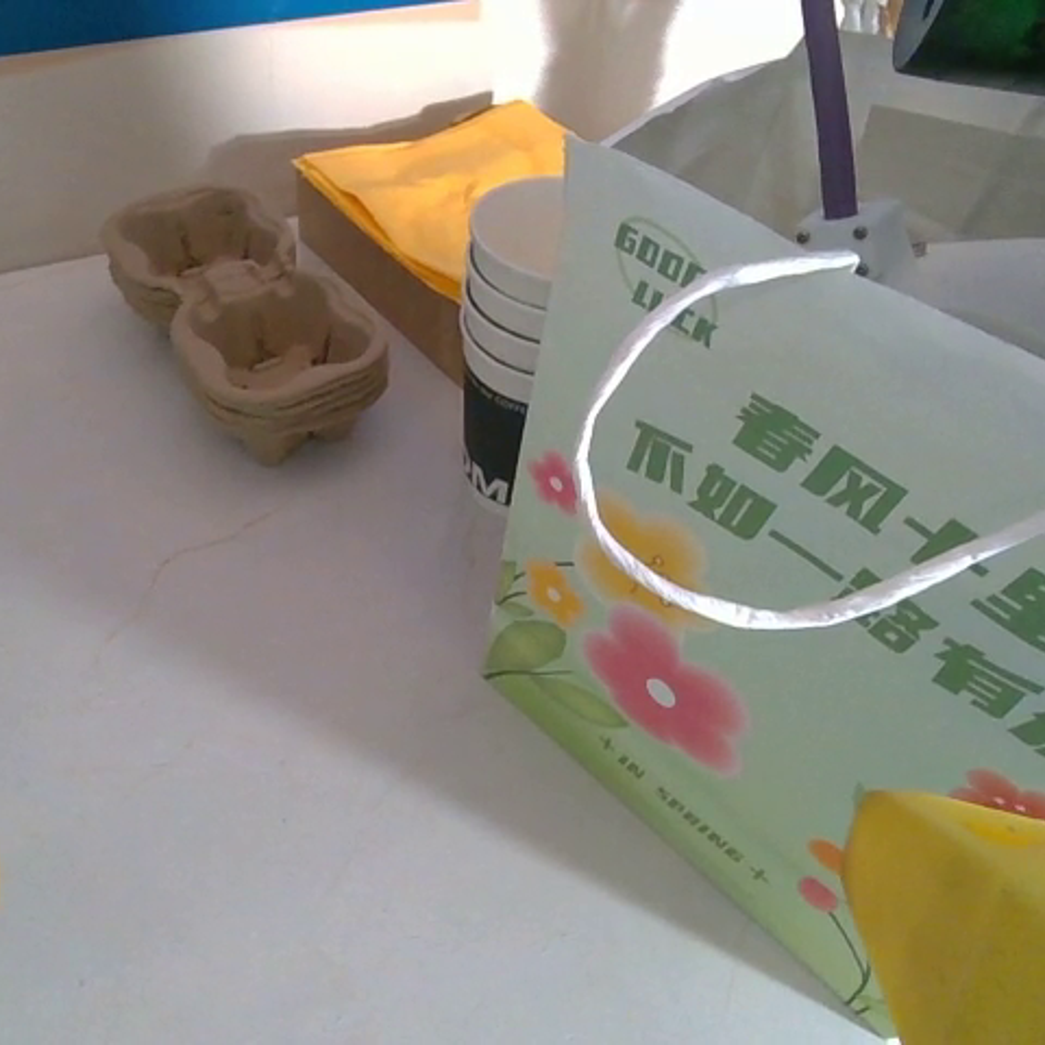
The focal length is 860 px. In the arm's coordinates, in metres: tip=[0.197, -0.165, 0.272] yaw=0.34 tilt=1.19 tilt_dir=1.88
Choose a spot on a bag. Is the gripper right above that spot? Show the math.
Bag: at (819, 434)
Where the gripper would land: below the image
Offset right in the image ≈ 0.096 m
Offset up in the image ≈ 0.109 m
Image right, in the arm's axes = (cos(yaw), sin(yaw)) = (cos(0.34), sin(0.34)) = (0.943, 0.333)
Image up, in the arm's axes = (-sin(yaw), cos(yaw)) = (-0.333, 0.943)
Move = offset right × image right + offset up × image up = 0.096 × (0.943, 0.333) + 0.109 × (-0.333, 0.943) = (0.054, 0.135) m
Goal = tip + move = (0.197, -0.165) + (0.054, 0.135) = (0.251, -0.030) m
Distance to move = √(0.054² + 0.135²) = 0.145 m
Lined up (within 0.02 m)? 0.145 ≥ 0.02, so no
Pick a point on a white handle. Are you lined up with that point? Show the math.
White handle: at (950, 567)
Where the gripper would land: below the image
Offset right in the image ≈ 0.116 m
Offset up in the image ≈ 0.077 m
Image right, in the arm's axes = (cos(yaw), sin(yaw)) = (cos(0.34), sin(0.34)) = (0.943, 0.333)
Image up, in the arm's axes = (-sin(yaw), cos(yaw)) = (-0.333, 0.943)
Move = offset right × image right + offset up × image up = 0.116 × (0.943, 0.333) + 0.077 × (-0.333, 0.943) = (0.084, 0.111) m
Goal = tip + move = (0.197, -0.165) + (0.084, 0.111) = (0.281, -0.054) m
Distance to move = √(0.084² + 0.111²) = 0.139 m
Lined up (within 0.02 m)? 0.139 ≥ 0.02, so no
